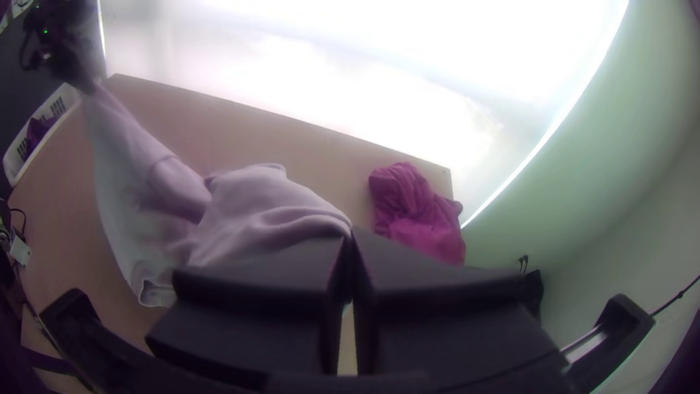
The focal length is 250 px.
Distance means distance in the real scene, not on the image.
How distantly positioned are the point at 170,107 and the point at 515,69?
927 mm

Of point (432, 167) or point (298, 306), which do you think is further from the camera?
point (432, 167)

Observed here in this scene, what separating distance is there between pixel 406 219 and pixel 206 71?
81.4 cm

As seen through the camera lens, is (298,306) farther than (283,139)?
No

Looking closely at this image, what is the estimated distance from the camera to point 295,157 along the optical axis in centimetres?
52.6

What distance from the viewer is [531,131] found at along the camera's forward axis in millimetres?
632

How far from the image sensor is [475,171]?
80.6cm

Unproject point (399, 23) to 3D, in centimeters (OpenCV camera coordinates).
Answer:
(11.9, -35.3, 53.6)

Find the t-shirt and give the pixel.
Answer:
(255, 211)

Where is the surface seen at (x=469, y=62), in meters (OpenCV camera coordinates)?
(0.307, -0.272, 0.557)

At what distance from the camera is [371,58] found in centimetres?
62.4

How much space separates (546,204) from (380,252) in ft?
3.552

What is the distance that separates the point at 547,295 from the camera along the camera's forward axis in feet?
3.739

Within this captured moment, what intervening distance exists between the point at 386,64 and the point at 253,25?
0.402 meters

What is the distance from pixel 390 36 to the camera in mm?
566

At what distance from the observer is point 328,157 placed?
1.804ft

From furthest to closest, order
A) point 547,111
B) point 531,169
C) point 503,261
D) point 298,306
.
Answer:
point 503,261, point 531,169, point 547,111, point 298,306

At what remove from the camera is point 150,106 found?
0.515 metres
